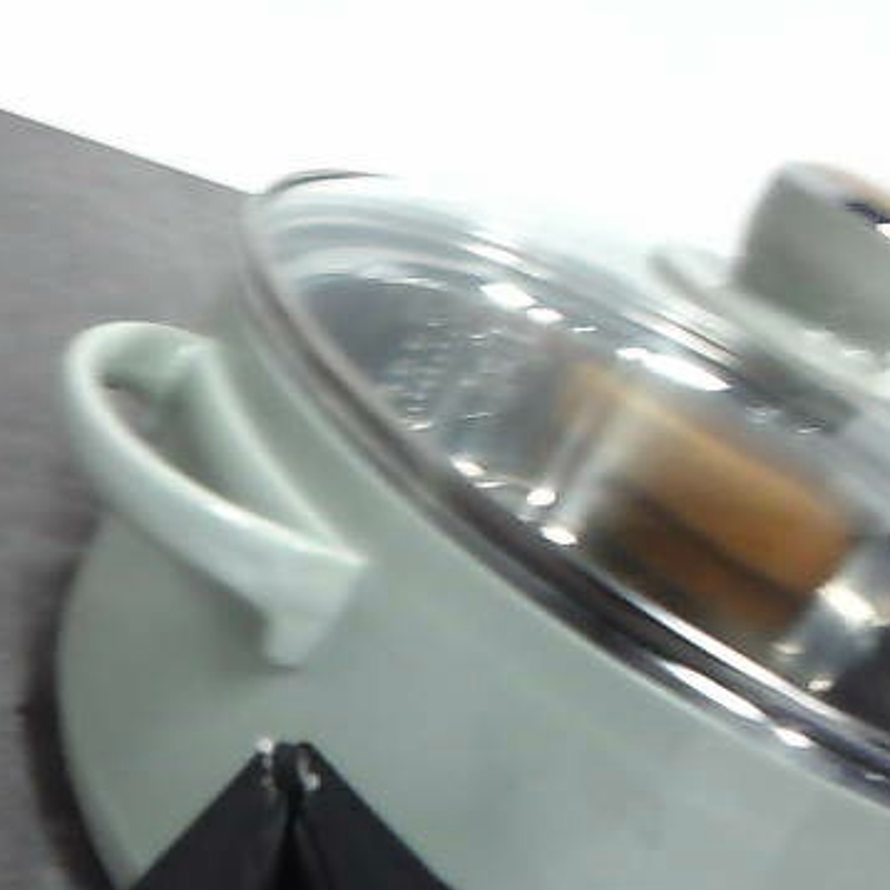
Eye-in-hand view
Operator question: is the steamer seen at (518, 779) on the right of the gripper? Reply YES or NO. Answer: YES
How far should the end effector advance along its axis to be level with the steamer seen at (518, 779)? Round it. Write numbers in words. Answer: four centimetres
